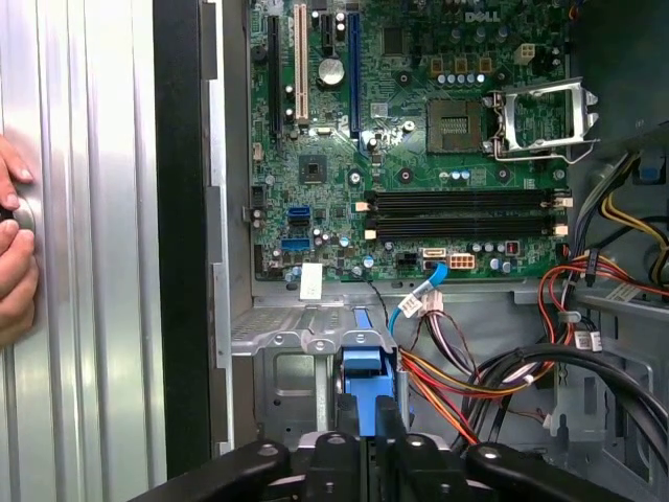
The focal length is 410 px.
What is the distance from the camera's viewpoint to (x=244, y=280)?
0.30 metres

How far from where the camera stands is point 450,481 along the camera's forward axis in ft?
0.29

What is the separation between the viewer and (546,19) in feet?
1.02

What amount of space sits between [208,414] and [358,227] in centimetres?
18.8

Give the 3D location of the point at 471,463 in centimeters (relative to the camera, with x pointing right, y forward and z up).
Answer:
(3.5, 10.5, -5.3)

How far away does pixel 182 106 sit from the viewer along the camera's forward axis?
0.546 ft

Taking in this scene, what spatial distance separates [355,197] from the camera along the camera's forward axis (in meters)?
0.32

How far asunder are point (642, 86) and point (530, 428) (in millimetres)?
259

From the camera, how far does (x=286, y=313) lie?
0.936ft

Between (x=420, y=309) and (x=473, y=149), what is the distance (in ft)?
0.42

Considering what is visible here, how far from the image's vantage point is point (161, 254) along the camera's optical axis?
167 millimetres

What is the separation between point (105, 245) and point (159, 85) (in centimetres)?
22.4

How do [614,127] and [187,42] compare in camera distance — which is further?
[614,127]

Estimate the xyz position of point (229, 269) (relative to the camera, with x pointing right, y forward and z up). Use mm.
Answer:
(-45, 177, -5)

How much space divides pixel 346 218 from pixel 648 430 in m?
0.22

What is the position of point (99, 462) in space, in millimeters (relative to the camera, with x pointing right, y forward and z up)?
(-200, 348, -175)

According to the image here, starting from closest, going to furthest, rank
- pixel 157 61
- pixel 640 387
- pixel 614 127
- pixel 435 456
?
pixel 435 456, pixel 157 61, pixel 640 387, pixel 614 127

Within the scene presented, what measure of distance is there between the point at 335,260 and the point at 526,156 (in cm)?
16.7

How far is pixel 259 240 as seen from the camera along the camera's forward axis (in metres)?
0.32

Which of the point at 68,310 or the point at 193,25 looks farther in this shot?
the point at 68,310

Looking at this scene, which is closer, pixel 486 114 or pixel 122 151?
pixel 486 114

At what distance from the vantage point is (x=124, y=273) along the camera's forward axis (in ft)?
1.13

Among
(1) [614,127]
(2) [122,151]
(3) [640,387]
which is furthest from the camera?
(2) [122,151]
